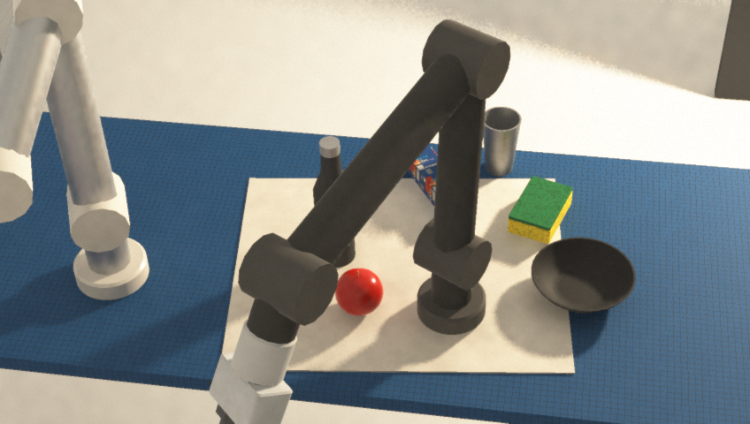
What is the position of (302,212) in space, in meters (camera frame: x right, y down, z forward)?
(-0.120, 0.001, 2.138)

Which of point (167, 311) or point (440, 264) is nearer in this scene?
point (440, 264)

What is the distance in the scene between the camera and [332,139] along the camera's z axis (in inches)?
75.29

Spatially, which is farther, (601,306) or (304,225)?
(601,306)

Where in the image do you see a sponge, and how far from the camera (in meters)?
(539, 209), 2.075 meters

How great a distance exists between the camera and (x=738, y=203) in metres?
2.131

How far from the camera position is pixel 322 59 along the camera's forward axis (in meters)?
3.464

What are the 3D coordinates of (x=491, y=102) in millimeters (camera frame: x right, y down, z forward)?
(297, -281, 3311)

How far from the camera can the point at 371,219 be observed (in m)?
2.121

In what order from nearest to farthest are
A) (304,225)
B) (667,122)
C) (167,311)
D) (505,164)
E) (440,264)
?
(304,225)
(440,264)
(167,311)
(505,164)
(667,122)

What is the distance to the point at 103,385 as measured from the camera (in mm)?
2655

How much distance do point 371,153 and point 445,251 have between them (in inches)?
13.00

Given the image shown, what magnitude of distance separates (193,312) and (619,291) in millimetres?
649

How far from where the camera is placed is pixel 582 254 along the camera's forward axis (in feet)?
6.650

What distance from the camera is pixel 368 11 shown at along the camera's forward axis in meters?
3.624

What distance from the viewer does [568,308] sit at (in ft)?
6.290

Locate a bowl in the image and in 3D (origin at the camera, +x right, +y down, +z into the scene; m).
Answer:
(583,275), at (0.323, 0.098, 2.010)

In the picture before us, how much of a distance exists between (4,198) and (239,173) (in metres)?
0.650

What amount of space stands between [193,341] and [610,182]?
74.9cm
